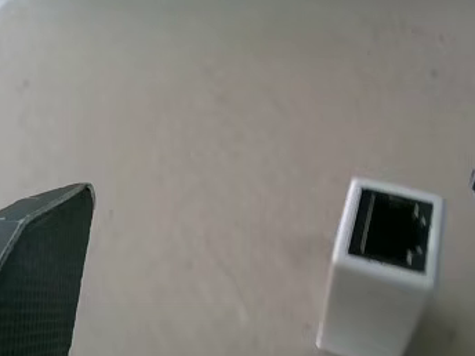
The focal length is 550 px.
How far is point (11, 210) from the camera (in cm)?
8.1
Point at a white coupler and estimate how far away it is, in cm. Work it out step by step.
Location: (384, 269)
Opposite edges: (331, 264), (436, 287)
Apparent size = √((436 - 331)² + (287 - 264)²) = 107 px
True size ≈ 1.7 cm
Depth = focal length × true size / apparent size = 550 × 1.7 / 107 = 8.7 cm
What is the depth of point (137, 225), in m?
0.140
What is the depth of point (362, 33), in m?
0.189
